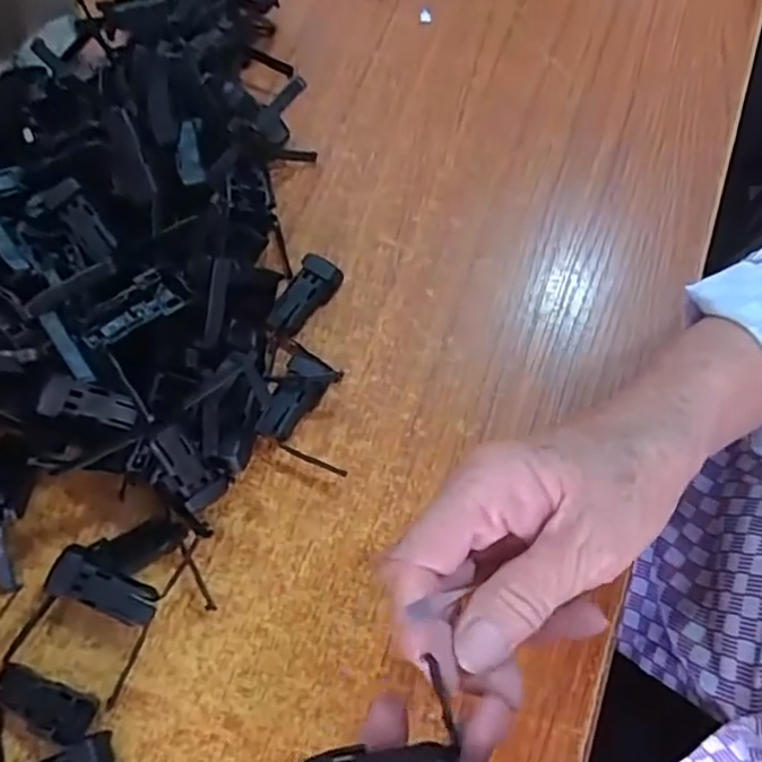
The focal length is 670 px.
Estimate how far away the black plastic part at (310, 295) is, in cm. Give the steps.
Edge pixels: (329, 260), (278, 335)
Actual size: about 4.8 cm
Size in the image = sqrt((329 - 278)^2 + (335 - 260)^2) = 91 px
Distance from the camera = focal length * actual size / size in the image = 670 * 4.8 / 91 = 35.3 cm
